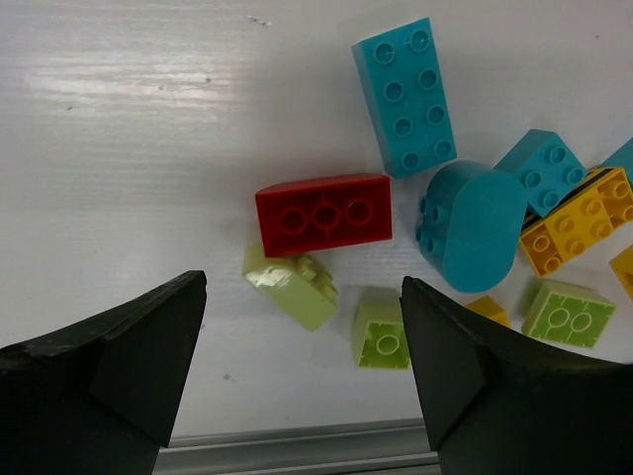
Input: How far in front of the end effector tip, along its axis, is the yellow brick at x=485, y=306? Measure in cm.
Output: 3.6 cm
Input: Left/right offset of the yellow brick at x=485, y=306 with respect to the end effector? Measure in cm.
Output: 10.6 cm to the right
